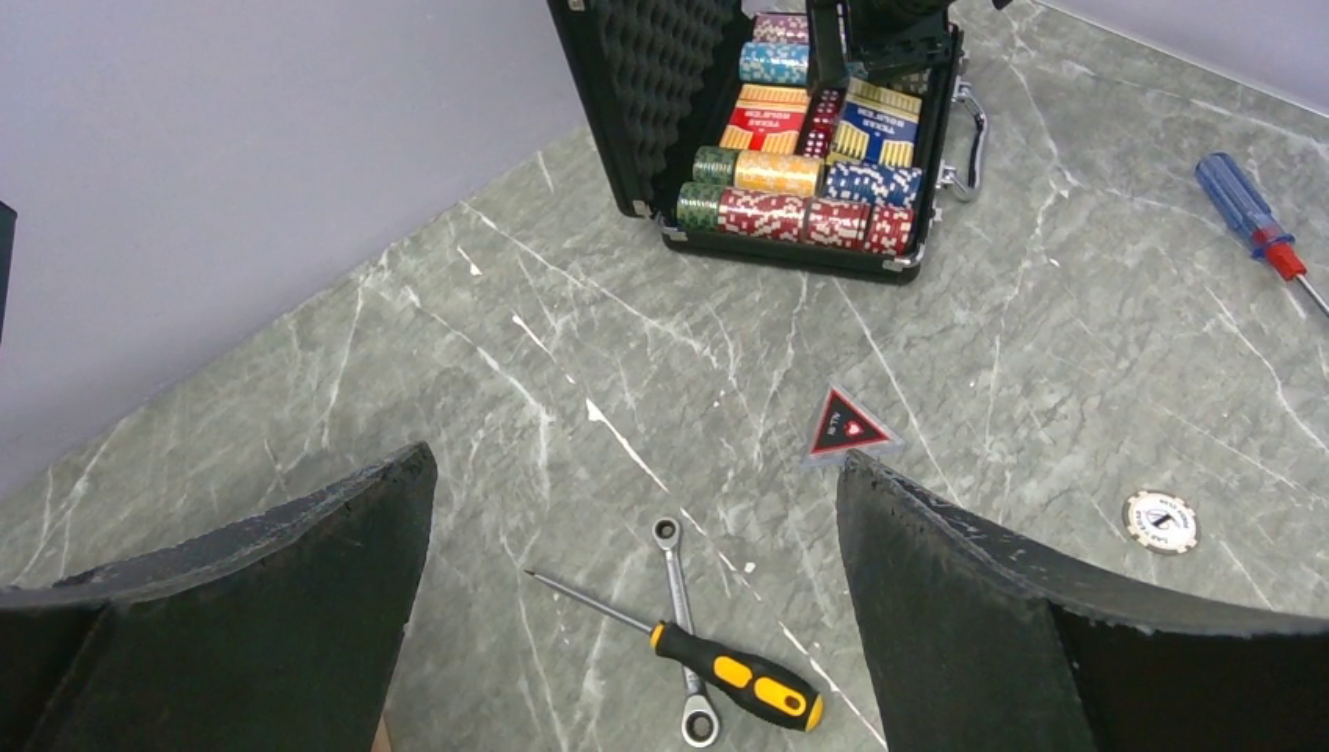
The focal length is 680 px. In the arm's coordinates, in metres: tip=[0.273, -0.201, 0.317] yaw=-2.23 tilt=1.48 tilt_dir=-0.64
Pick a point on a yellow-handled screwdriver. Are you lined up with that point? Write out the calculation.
Yellow-handled screwdriver: pixel (737, 686)
Going straight down, the gripper lands at: (729, 684)
Gap right in the image: about 0.005 m
Gap up in the image: about -0.001 m
Image right, in the arm's axes = (cos(yaw), sin(yaw)) = (cos(-2.23), sin(-2.23)) = (-0.612, -0.790)
Image up, in the arm's axes = (-sin(yaw), cos(yaw)) = (0.790, -0.612)
Move = gap right * image right + gap up * image up = 0.005 * (-0.612, -0.790) + (-0.001) * (0.790, -0.612) = (-0.004, -0.003) m
Target = tip + move = (0.273, -0.201) + (-0.004, -0.003) = (0.269, -0.204) m
Length of the move = sqrt((-0.004)^2 + (-0.003)^2) = 0.005 m
Lined up (within 0.02 m)? 0.005 < 0.02, so yes
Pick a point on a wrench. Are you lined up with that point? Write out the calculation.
Wrench: pixel (676, 583)
Going straight down, the gripper lands at: (729, 684)
Gap right in the image: about -0.033 m
Gap up in the image: about 0.063 m
Image right, in the arm's axes = (cos(yaw), sin(yaw)) = (cos(-2.23), sin(-2.23)) = (-0.612, -0.790)
Image up, in the arm's axes = (-sin(yaw), cos(yaw)) = (0.790, -0.612)
Move = gap right * image right + gap up * image up = -0.033 * (-0.612, -0.790) + 0.063 * (0.790, -0.612) = (0.070, -0.012) m
Target = tip + move = (0.273, -0.201) + (0.070, -0.012) = (0.343, -0.213) m
Length of the move = sqrt(0.070^2 + (-0.012)^2) = 0.071 m
Lined up (within 0.02 m)? 0.071 >= 0.02, so no
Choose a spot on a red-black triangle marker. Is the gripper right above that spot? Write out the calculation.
Red-black triangle marker: pixel (843, 428)
Going straight down, the gripper lands at: (729, 684)
Gap right in the image: about 0.084 m
Gap up in the image: about 0.165 m
Image right, in the arm's axes = (cos(yaw), sin(yaw)) = (cos(-2.23), sin(-2.23)) = (-0.612, -0.790)
Image up, in the arm's axes = (-sin(yaw), cos(yaw)) = (0.790, -0.612)
Move = gap right * image right + gap up * image up = 0.084 * (-0.612, -0.790) + 0.165 * (0.790, -0.612) = (0.079, -0.167) m
Target = tip + move = (0.273, -0.201) + (0.079, -0.167) = (0.352, -0.368) m
Length of the move = sqrt(0.079^2 + (-0.167)^2) = 0.185 m
Lined up (within 0.02 m)? 0.185 >= 0.02, so no
